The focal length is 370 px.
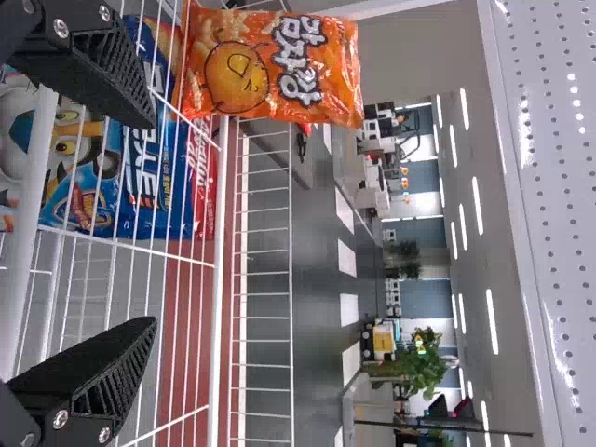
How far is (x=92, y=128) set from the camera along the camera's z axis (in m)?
0.413

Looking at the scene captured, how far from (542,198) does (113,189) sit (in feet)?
1.491

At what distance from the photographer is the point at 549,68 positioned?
39.5 cm

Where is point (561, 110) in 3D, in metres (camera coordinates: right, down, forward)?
(0.269, -0.116, 0.378)

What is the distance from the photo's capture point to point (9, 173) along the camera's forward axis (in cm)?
40.2

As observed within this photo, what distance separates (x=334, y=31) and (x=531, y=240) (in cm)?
33.3

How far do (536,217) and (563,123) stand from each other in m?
0.106

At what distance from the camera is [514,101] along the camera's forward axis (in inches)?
15.58

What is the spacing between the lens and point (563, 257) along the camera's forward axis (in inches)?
13.49

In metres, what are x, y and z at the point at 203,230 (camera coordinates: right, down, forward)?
(-0.128, 0.012, 0.477)

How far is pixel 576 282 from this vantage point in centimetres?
33.5

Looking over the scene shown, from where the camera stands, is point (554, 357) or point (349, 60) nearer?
point (554, 357)

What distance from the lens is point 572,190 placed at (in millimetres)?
355

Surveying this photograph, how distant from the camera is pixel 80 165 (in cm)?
40.9

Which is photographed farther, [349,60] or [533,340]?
[349,60]

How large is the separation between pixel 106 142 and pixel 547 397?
1.677 feet

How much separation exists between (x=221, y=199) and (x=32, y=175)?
0.257 meters

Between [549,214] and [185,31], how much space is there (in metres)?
0.456

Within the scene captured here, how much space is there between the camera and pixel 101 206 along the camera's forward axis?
41.1cm

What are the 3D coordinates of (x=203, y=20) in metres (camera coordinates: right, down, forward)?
(-0.120, -0.246, 0.444)
